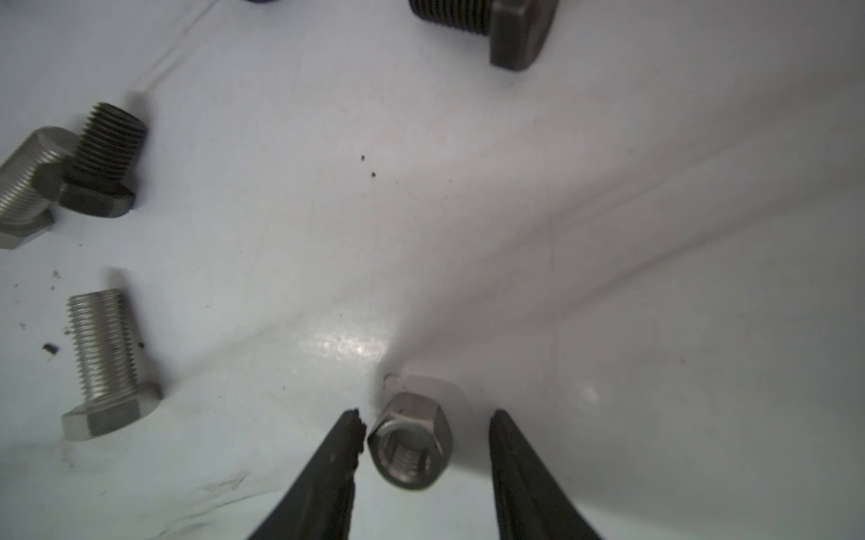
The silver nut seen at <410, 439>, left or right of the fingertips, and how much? Left: 0.003 m.
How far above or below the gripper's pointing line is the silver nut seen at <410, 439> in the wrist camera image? Down: 0.009 m.
